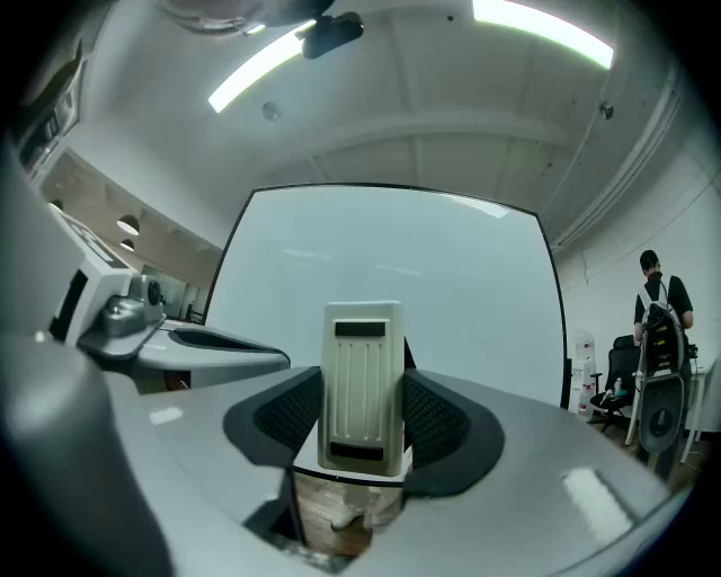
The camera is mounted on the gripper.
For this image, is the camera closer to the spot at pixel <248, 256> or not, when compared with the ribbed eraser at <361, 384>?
No.
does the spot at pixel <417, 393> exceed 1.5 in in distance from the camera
Yes.
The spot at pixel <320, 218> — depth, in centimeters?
Around 57.0 cm.
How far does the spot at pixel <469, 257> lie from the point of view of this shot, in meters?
Around 0.494 m.
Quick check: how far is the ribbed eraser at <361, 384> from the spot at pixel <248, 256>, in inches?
Around 24.8 in.
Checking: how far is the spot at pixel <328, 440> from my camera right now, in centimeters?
Around 8.4 cm.
